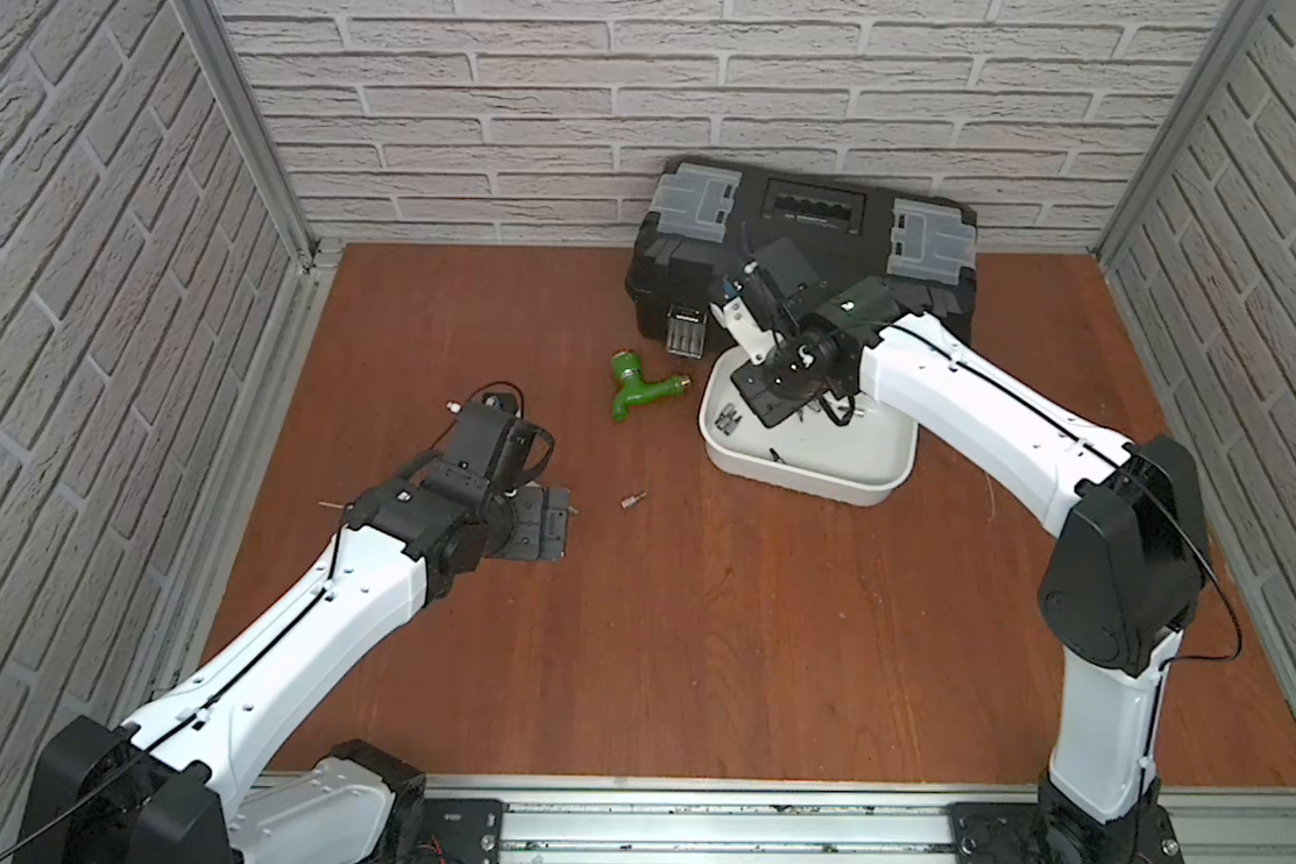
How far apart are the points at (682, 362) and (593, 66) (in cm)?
38.3
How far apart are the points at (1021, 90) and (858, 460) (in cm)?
51.3
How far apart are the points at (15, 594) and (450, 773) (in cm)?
40.8
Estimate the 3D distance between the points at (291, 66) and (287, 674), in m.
0.805
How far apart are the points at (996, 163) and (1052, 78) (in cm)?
13.7
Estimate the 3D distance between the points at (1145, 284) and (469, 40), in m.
0.966
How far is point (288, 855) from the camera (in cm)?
52.6
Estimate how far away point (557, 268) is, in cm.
120.7
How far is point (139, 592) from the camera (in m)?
0.894
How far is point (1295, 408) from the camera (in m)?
0.897
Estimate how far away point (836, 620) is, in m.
0.892
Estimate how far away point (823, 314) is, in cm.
63.9
